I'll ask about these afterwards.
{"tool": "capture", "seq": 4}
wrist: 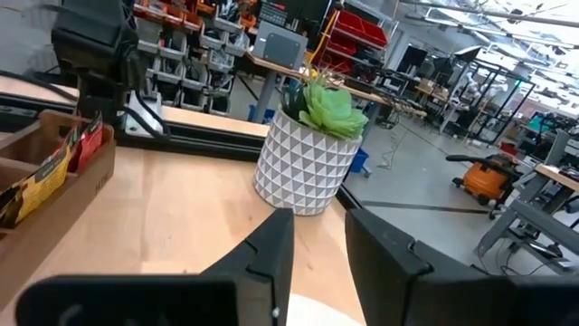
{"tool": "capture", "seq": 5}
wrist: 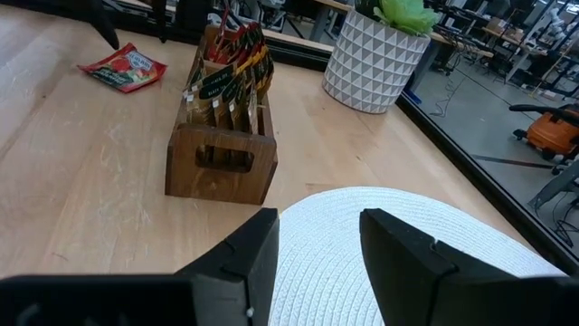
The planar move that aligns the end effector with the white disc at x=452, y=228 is 15 cm to the right and 11 cm down.
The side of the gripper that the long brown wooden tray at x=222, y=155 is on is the left.
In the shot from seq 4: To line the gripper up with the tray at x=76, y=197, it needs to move 21 cm to the left.
